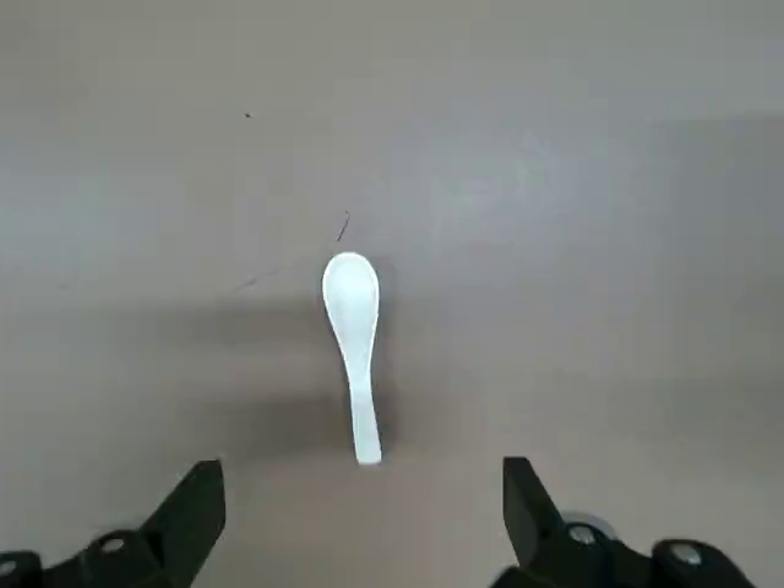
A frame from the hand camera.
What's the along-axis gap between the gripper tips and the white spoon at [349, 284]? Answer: about 15.0 centimetres
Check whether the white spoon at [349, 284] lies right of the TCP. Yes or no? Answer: no
